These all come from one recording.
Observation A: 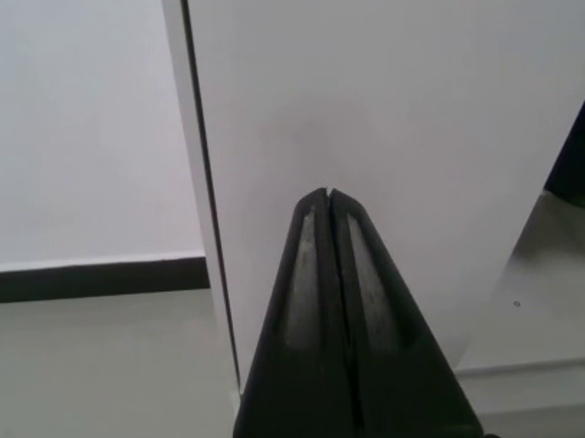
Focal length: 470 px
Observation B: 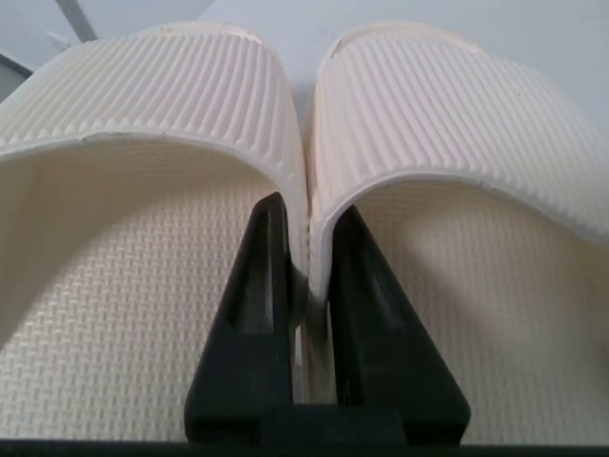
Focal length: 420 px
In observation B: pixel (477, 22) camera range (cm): 31.9
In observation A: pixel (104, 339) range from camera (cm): 78.6
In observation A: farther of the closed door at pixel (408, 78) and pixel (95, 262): pixel (95, 262)
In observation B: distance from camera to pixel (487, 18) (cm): 32.0
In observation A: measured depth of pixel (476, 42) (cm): 27.8
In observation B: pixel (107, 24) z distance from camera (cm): 71.9
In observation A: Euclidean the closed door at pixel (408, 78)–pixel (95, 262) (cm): 66.8
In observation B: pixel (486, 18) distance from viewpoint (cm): 32.0
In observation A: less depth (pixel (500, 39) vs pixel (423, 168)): pixel (500, 39)
